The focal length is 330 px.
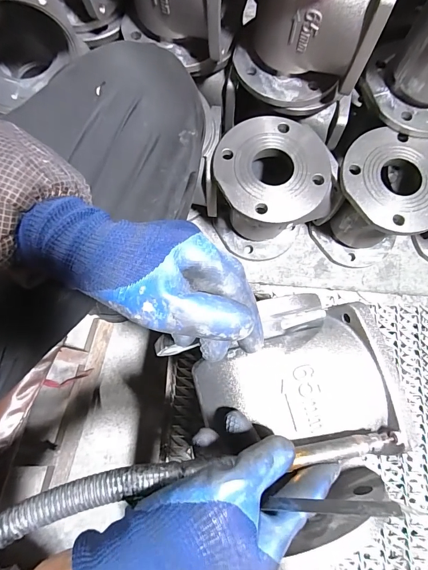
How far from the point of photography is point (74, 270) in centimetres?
20.7

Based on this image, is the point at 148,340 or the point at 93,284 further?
the point at 148,340

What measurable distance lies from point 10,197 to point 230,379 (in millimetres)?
211

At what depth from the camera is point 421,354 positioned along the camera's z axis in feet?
1.451

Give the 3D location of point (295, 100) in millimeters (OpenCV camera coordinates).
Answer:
(128, -288, 517)

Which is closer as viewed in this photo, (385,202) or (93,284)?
(93,284)

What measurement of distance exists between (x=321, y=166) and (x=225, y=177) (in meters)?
0.148

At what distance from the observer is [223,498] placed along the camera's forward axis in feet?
0.651

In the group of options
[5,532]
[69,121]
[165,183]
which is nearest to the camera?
[5,532]

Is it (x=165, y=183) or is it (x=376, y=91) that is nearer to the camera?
(x=165, y=183)

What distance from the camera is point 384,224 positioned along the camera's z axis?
0.491m

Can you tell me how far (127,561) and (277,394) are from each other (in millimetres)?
155

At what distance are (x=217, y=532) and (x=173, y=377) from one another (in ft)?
0.830

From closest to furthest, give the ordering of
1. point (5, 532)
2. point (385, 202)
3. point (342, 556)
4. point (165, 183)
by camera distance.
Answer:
point (5, 532), point (165, 183), point (342, 556), point (385, 202)

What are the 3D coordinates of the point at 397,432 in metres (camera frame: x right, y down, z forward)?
(0.159, 0.128, 0.280)

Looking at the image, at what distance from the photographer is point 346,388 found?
321 millimetres

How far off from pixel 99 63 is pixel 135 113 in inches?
1.90

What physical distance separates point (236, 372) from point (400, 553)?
0.334m

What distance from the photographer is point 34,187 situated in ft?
0.674

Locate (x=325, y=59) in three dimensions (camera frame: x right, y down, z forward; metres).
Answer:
(0.153, -0.309, 0.451)

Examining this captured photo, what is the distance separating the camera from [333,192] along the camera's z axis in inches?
21.19

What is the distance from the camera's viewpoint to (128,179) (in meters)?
0.285

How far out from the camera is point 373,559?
38.6cm
